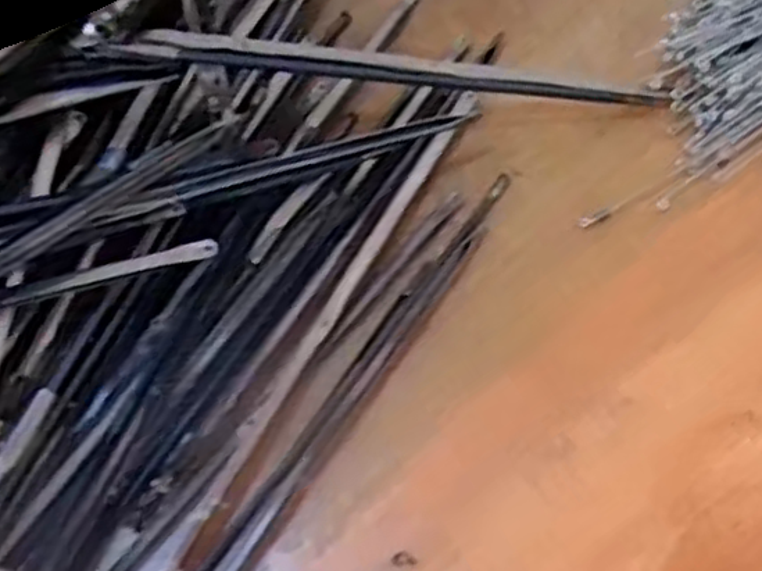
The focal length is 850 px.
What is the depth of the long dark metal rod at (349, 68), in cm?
24.9
